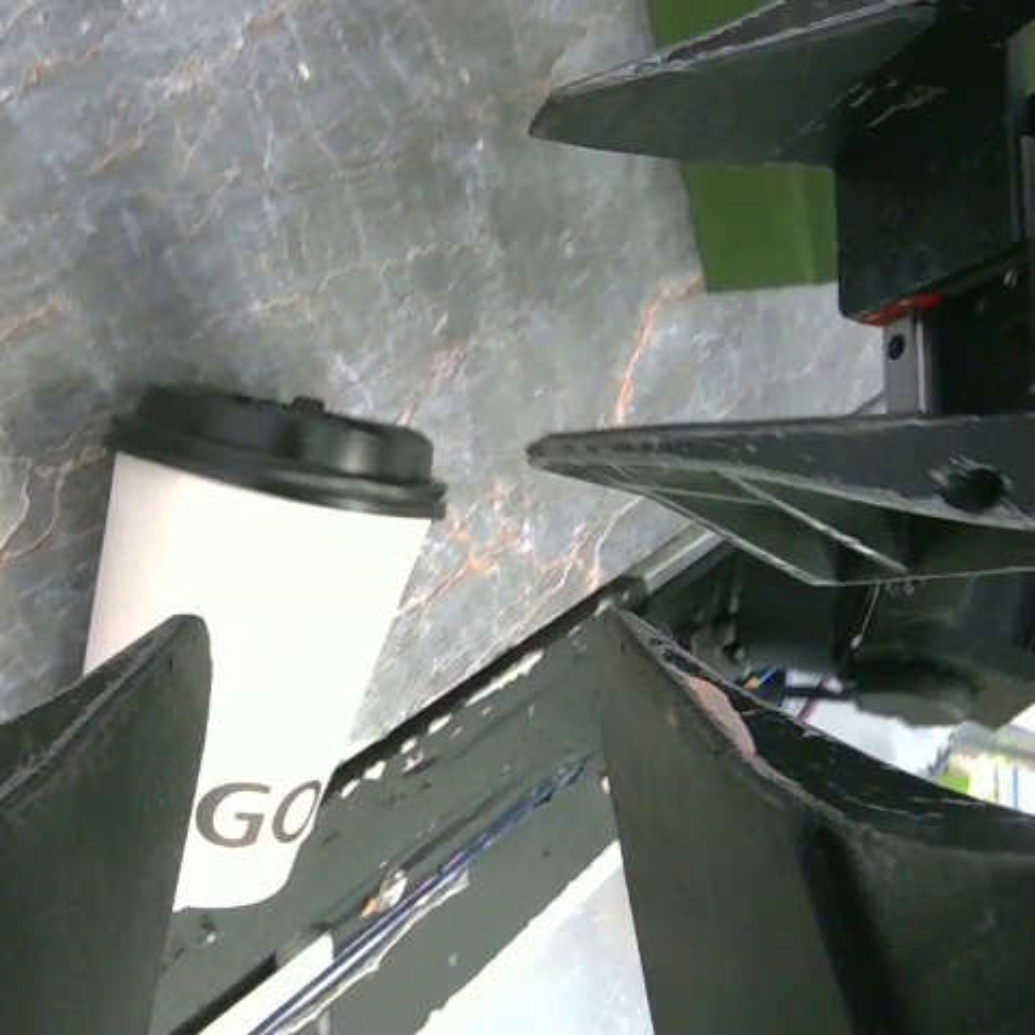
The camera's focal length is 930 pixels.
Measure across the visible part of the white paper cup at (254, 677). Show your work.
Actual size ≈ 12.4 cm
Endpoints: (229, 905), (284, 404)
Size in pixels = √((284 - 229)² + (905 - 404)²) = 504 px
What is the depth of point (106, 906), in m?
0.098
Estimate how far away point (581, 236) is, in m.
0.390
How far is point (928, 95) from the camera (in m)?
0.194
